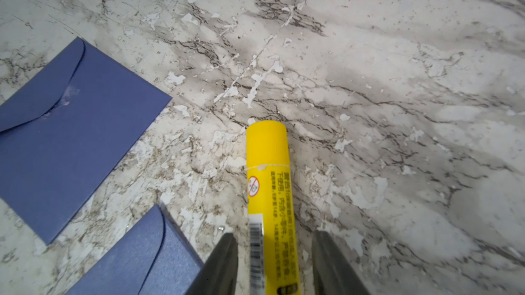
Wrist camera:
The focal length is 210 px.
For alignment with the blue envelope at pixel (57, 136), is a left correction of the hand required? Yes
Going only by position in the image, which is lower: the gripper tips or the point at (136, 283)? The point at (136, 283)
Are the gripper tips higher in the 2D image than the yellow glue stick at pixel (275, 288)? Yes
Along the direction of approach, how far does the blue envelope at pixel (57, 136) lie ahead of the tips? ~6.5 centimetres
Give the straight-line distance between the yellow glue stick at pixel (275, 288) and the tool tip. ~1.5 centimetres
